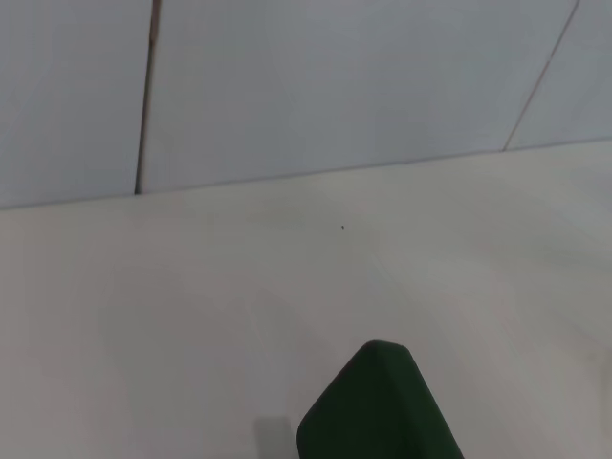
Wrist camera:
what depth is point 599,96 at 66.8 cm
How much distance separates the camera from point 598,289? 45.7 cm
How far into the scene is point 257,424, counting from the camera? 28.2 cm
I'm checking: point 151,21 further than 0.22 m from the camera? yep
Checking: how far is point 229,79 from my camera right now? 38.9 cm
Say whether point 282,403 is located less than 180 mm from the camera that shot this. nope
